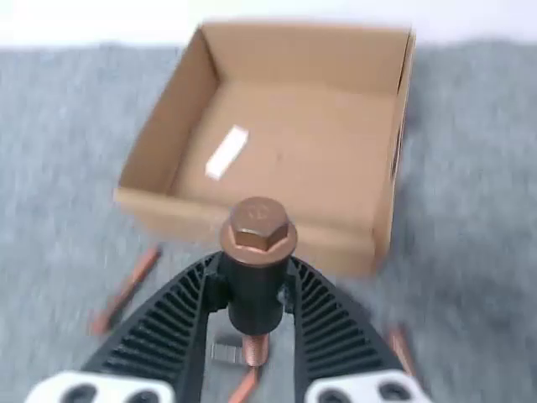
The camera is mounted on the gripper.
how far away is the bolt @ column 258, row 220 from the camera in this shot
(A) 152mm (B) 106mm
(B)
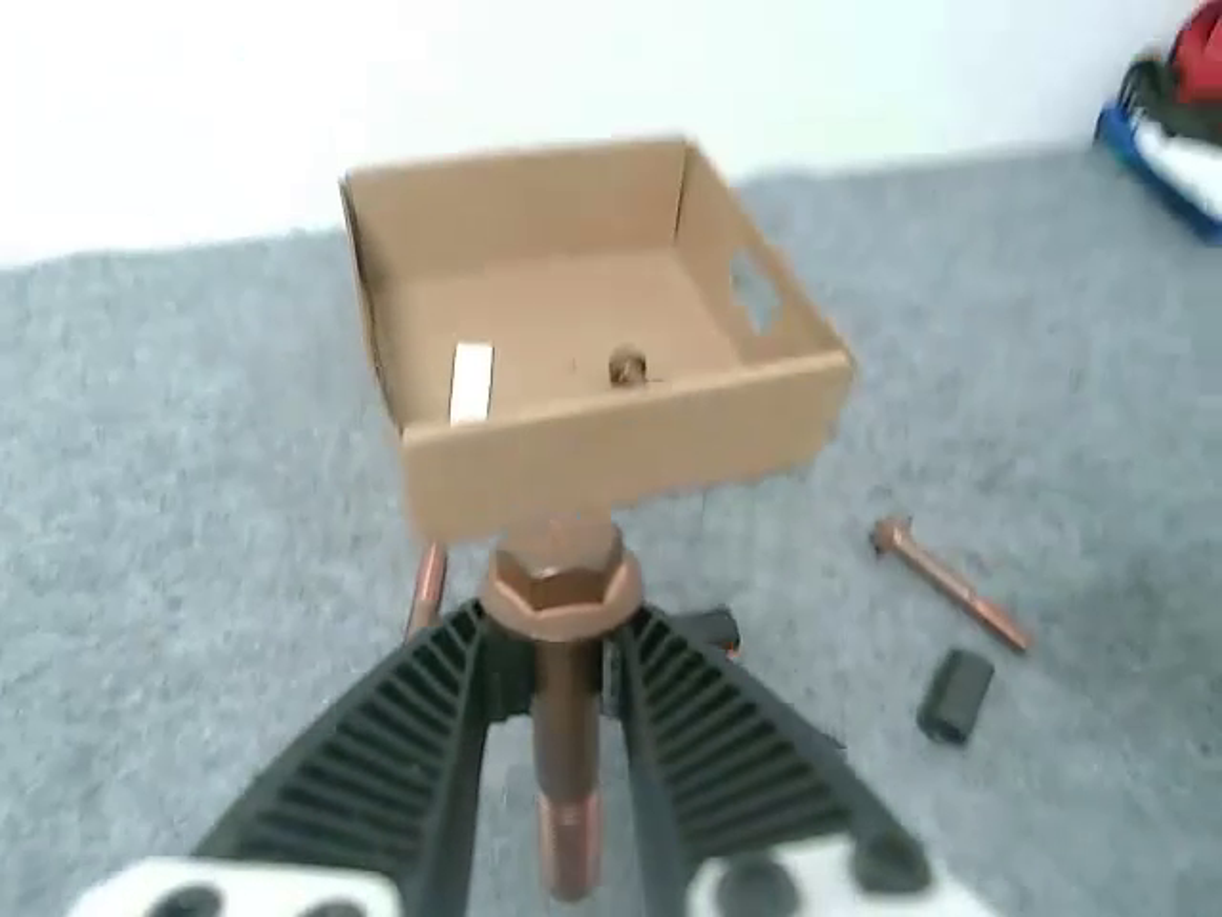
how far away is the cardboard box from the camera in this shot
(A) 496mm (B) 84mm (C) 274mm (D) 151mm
(A)
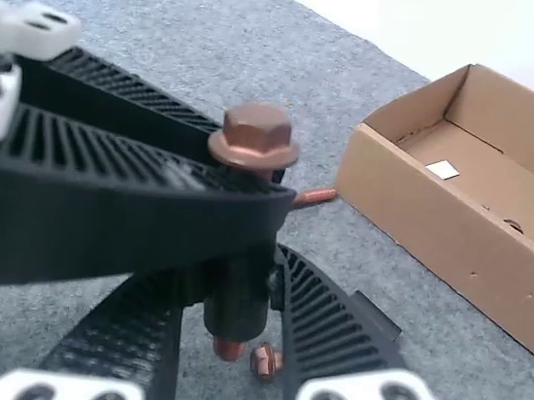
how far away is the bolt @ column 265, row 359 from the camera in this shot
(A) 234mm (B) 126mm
(A)
